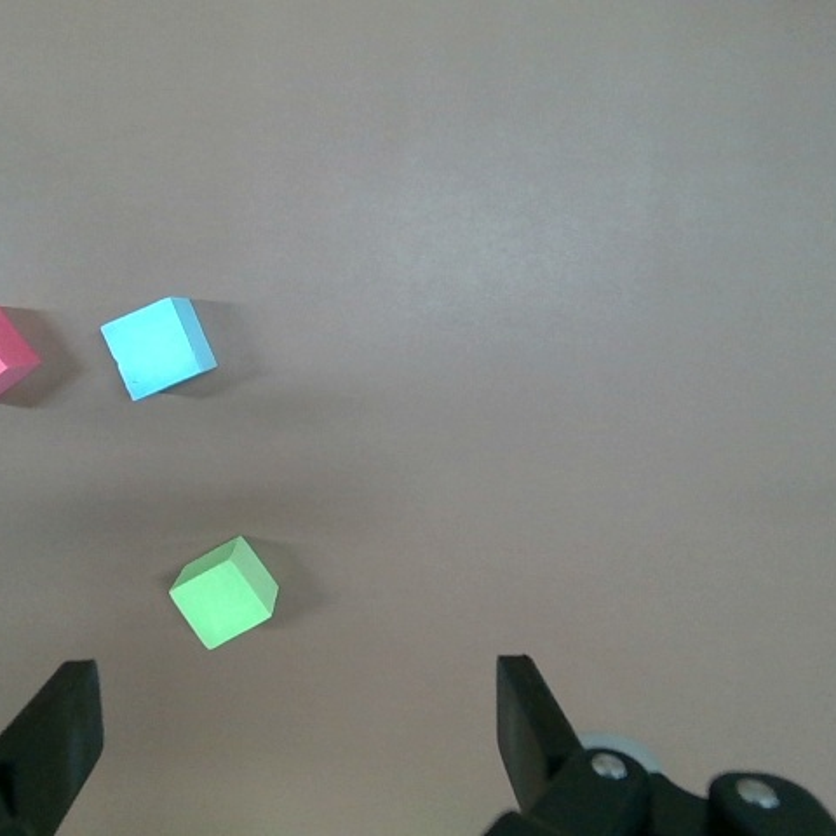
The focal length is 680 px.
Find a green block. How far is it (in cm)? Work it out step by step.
Position in the image: (223, 593)
Edge pixels: (187, 618), (264, 567)
Span in the image = sqrt((264 - 187)**2 + (618 - 567)**2) = 92 px
Physical span ~ 7.5 cm
Distance = focal length * physical span / span in the image = 680 * 7.5 / 92 = 55.4 cm
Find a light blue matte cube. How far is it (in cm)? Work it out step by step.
Position in the image: (157, 343)
Edge pixels: (143, 309), (174, 383)
Span in the image = sqrt((174 - 143)**2 + (383 - 309)**2) = 80 px
Physical span ~ 5.9 cm
Distance = focal length * physical span / span in the image = 680 * 5.9 / 80 = 50.2 cm
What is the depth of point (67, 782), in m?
0.13
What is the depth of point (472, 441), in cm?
57.0
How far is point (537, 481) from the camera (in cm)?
57.4
